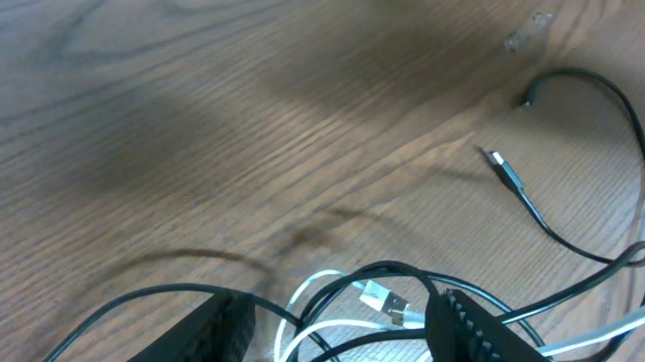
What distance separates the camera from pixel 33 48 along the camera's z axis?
0.936ft

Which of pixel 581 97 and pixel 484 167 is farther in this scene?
pixel 581 97

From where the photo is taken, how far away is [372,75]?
332 mm

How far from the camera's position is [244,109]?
30.2 centimetres

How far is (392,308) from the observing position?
0.28 metres

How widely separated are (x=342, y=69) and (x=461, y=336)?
0.29 metres

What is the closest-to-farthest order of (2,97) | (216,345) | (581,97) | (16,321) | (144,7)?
(216,345) → (16,321) → (2,97) → (144,7) → (581,97)

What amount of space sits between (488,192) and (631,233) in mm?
157

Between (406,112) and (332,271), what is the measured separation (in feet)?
0.50

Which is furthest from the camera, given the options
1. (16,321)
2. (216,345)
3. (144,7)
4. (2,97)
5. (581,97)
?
(581,97)

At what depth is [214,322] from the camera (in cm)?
7.3

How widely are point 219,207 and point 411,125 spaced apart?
0.578 ft

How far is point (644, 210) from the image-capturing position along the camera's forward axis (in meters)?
0.35

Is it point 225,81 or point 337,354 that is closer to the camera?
point 337,354

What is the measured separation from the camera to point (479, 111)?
343 mm

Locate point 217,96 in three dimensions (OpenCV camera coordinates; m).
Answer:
(-0.083, -0.068, 0.301)

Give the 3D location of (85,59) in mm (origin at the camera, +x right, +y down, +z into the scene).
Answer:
(-181, -92, 290)

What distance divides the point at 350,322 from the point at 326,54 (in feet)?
0.74

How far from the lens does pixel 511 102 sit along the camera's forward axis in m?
0.35

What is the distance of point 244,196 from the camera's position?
0.935ft

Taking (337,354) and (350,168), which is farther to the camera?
(350,168)

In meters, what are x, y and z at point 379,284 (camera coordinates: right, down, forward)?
(0.044, 0.081, 0.286)

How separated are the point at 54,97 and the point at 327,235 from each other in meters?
0.23
